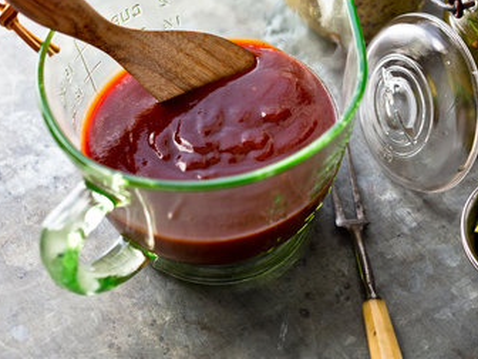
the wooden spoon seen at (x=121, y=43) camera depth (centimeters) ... 55.6
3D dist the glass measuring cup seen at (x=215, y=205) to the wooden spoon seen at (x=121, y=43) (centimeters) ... 8.5
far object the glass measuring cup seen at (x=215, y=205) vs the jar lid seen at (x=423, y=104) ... jar lid
